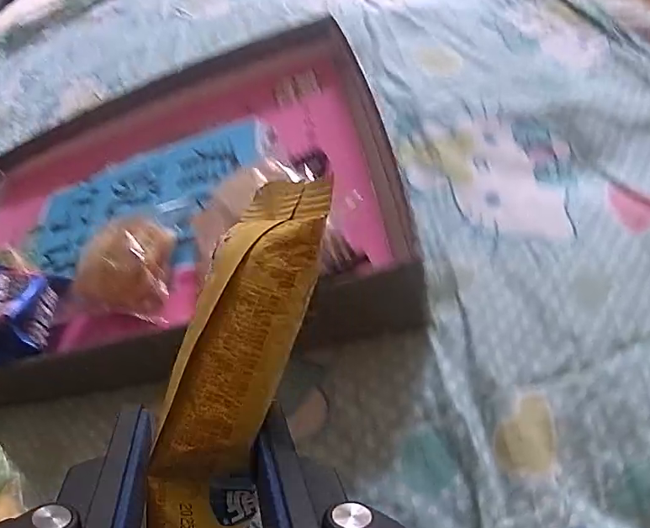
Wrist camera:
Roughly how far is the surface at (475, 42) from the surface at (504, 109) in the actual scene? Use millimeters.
77 mm
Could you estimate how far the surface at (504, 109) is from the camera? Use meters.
0.268 m
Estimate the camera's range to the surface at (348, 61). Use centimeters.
30.6 cm
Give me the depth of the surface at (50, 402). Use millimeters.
220 mm
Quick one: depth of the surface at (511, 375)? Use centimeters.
17.0 cm
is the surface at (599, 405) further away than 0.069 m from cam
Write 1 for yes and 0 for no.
1
